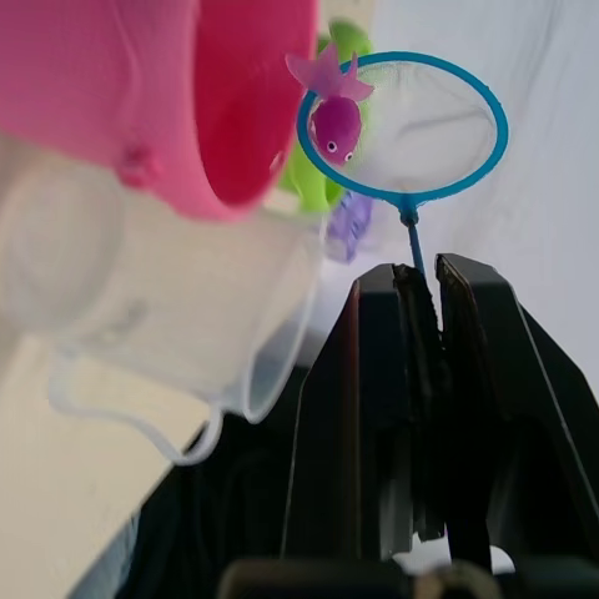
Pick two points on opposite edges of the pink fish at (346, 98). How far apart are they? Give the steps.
Physical size ≈ 2.1 cm
Opposite edges: (314, 110), (372, 90)
Apparent size = √((372 - 314)² + (110 - 90)²) = 61 px
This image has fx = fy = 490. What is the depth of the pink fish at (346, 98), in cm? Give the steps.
Distance from the camera = focal length × physical size / apparent size = 490 × 2.1 / 61 = 16.9 cm
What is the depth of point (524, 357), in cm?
6.4
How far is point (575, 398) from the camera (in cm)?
6.3
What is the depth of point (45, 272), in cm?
20.8
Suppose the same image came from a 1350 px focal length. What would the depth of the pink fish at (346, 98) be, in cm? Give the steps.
Distance from the camera = focal length × physical size / apparent size = 1350 × 2.1 / 61 = 46.5 cm
